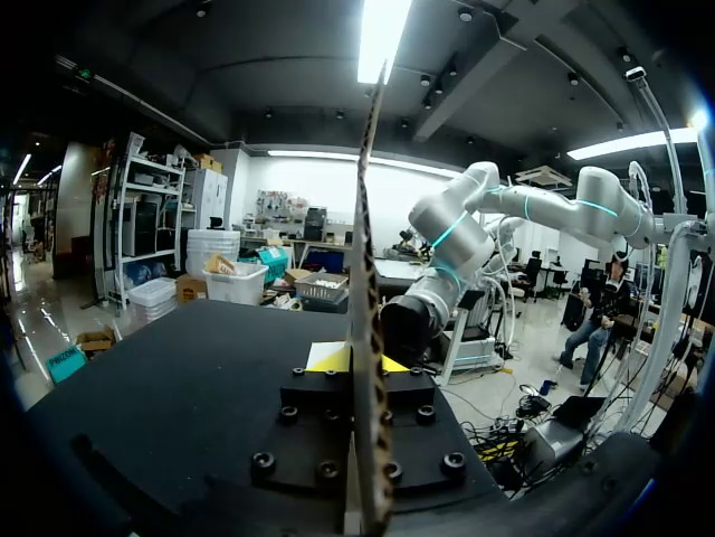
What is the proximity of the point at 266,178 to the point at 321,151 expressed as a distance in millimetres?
1357

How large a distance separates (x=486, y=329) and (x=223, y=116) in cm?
539.9

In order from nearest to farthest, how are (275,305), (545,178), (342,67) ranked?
(275,305) < (342,67) < (545,178)

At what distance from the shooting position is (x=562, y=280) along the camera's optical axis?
4643 mm

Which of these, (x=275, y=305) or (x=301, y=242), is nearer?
(x=275, y=305)

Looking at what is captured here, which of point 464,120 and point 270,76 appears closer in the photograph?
point 270,76

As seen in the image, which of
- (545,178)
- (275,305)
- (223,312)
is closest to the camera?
(223,312)

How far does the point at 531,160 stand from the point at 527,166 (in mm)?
172

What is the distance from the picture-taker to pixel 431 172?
4.946 metres

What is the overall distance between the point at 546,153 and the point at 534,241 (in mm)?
2290

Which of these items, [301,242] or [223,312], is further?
[301,242]

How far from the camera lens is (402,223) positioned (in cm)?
496.5

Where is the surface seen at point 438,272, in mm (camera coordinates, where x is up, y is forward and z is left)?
(-20, 461, -160)

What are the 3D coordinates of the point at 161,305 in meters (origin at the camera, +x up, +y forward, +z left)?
(-0.325, 1.291, 1.490)

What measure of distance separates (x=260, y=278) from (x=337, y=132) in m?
3.946

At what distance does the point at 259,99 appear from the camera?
3.323 m

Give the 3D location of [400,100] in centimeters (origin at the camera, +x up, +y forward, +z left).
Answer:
(270.9, 322.1, -68.4)

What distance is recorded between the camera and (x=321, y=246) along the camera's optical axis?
14.348 ft

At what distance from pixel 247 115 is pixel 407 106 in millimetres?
3325

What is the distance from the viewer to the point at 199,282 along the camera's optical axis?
4.996ft

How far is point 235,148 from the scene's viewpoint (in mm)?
4027

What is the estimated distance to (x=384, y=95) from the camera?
10.350ft

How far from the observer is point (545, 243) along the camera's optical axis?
4801 millimetres
